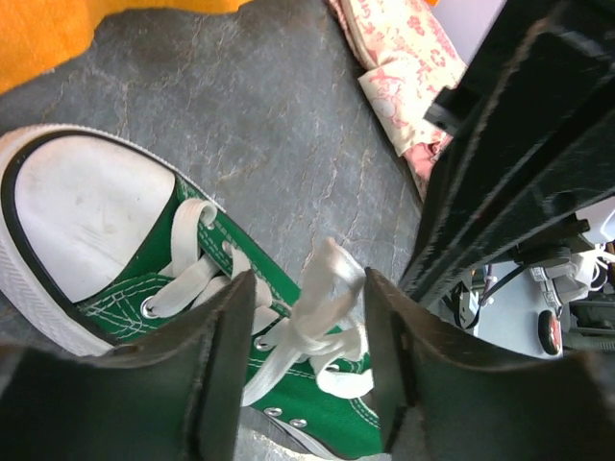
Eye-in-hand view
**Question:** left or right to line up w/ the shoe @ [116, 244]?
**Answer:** Left!

